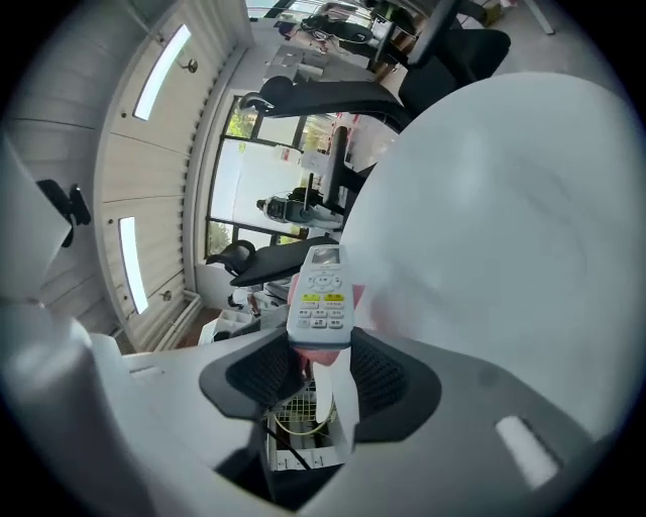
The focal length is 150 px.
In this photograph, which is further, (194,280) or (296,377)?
(194,280)

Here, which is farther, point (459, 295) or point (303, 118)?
point (303, 118)

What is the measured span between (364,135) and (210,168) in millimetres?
3106

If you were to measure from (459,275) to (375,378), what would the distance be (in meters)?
0.107

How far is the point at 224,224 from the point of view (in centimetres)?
316.2

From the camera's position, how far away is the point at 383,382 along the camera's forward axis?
0.188 feet

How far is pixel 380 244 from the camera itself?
22.0 cm

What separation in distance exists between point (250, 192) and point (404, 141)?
3500 millimetres

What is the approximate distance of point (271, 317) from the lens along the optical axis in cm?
17.0

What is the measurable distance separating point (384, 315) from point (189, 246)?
13.122 ft

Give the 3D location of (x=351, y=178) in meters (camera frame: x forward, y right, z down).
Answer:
(0.420, 0.089, -0.231)

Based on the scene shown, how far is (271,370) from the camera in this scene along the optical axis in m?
0.070

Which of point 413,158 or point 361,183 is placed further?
point 361,183

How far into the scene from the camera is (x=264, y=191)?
3.044m

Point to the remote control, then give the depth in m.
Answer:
(321, 296), 0.110 m

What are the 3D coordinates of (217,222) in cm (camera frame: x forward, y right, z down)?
(311.7, -243.3, -77.9)

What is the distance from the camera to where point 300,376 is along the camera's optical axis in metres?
0.155

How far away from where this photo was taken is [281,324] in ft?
0.523
